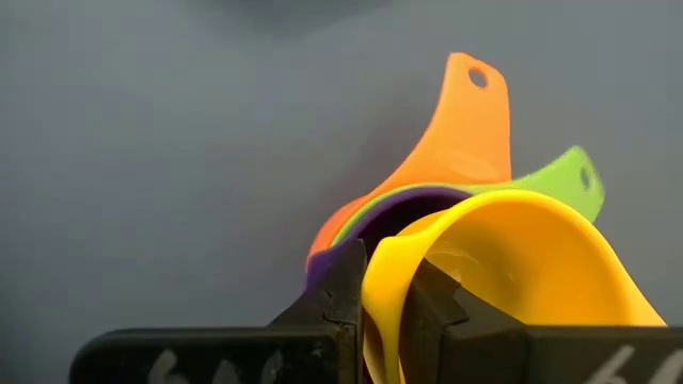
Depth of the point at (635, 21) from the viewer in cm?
Close to 20.6 centimeters.

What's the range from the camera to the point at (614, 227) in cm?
It's roughly 19.8 centimeters from the lens.

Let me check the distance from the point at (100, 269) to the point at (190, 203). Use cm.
About 4.4 centimeters, straight-line.

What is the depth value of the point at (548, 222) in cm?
Roughly 9.8 centimeters from the viewpoint.

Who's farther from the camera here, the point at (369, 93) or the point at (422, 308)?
The point at (369, 93) is the farther one.

